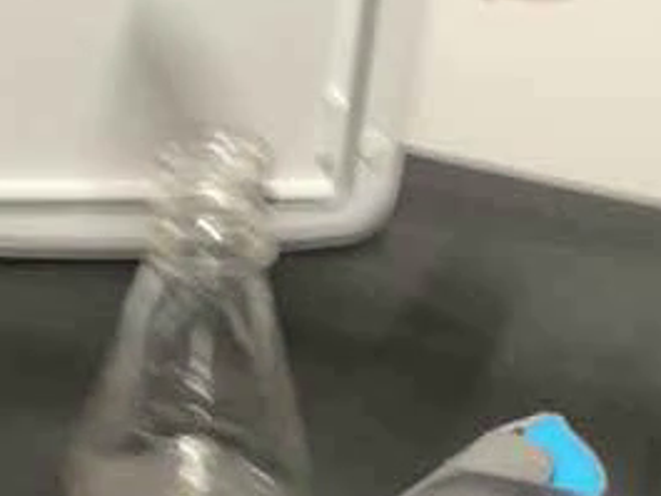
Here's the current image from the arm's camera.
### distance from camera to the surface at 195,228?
around 339 mm

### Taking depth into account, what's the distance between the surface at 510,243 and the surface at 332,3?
around 187 mm

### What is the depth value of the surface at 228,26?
around 568 mm

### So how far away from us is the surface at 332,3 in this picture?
around 582 mm

